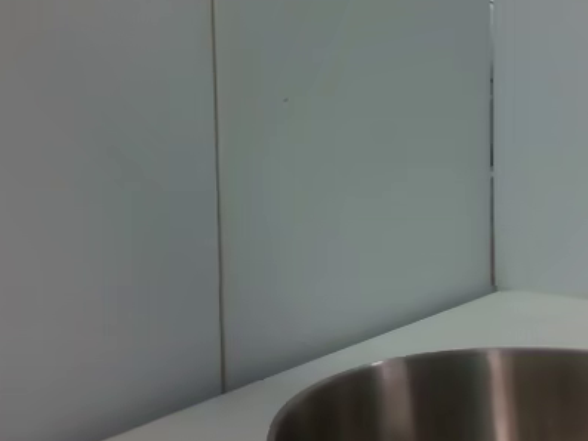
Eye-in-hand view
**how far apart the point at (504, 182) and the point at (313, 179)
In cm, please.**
31.1 cm

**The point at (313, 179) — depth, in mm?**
734 mm

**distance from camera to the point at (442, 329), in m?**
0.836 m

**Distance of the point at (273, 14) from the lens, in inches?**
26.5 in

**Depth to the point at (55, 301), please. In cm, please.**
55.4 cm

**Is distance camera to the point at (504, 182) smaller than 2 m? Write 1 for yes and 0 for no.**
1

